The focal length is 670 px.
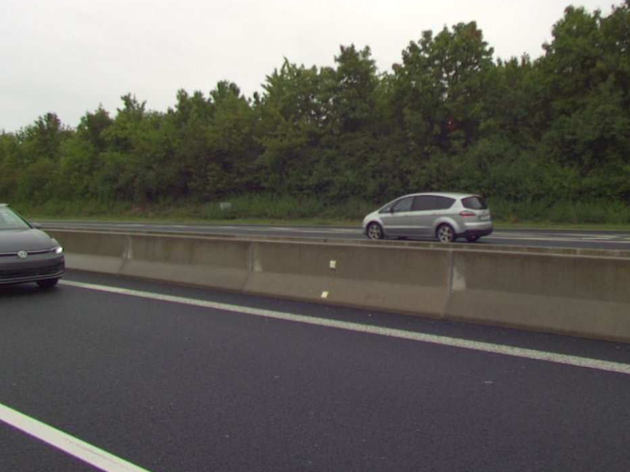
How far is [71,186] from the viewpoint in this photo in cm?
6253

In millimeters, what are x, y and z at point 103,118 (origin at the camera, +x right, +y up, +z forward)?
(-20083, 10880, 63525)

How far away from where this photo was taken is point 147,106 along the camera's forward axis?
2558 inches

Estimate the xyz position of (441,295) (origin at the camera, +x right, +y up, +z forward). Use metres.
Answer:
(1.51, -0.68, 8.10)

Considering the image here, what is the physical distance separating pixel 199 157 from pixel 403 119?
16483 millimetres

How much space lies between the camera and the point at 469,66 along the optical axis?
42.2m

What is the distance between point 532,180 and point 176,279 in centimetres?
2910

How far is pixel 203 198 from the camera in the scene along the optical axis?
5252 cm

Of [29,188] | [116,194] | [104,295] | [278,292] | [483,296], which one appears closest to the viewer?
[483,296]

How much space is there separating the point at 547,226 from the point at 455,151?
2072 cm

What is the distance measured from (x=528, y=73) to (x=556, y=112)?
936 centimetres

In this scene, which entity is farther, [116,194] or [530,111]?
[116,194]

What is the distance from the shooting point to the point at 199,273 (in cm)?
1122

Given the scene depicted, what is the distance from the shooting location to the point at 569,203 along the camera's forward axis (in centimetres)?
3568

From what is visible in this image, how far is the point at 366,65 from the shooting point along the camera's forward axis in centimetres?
4795

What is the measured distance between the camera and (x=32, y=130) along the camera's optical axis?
74.6 m

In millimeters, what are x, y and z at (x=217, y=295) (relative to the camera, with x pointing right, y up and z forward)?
(-1489, -883, 10353)

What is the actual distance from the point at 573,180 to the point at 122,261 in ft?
94.3

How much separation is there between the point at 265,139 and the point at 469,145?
51.7 feet

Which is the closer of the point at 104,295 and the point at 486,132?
the point at 104,295

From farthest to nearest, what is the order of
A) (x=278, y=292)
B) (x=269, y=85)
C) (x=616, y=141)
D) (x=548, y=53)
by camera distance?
(x=269, y=85) > (x=548, y=53) > (x=616, y=141) > (x=278, y=292)

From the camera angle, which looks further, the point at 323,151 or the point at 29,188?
the point at 29,188

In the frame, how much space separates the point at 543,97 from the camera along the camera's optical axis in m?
38.7
